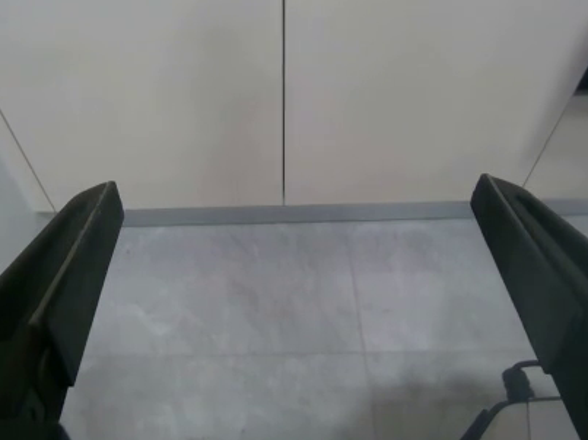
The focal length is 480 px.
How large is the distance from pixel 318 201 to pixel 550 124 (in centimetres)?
39.9

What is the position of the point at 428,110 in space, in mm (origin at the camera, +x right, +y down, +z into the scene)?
(205, -169, 740)

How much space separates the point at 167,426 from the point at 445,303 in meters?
0.541

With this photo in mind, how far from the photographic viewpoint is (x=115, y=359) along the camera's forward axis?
0.827 meters

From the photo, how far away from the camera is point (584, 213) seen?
103.7 cm

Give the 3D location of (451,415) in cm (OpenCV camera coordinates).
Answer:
(25.5, 31.9, 78.9)

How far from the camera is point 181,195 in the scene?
859 mm

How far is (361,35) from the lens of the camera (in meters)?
0.633

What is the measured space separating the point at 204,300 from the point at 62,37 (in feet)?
1.707

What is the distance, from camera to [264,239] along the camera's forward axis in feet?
3.320

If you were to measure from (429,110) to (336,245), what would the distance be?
0.362 meters

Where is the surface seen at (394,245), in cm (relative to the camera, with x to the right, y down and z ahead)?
(20.6, 5.2, 99.7)

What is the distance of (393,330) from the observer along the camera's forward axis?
877 mm

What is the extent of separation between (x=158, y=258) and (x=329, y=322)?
0.372 meters

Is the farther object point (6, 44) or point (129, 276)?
point (129, 276)

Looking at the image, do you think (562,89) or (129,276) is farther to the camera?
(129,276)

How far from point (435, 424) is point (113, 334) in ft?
1.892

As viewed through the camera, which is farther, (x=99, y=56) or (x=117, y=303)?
(x=117, y=303)

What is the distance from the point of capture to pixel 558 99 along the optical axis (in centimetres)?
74.0

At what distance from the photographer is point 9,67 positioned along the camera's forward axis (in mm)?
633

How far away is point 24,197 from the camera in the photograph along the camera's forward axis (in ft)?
2.749
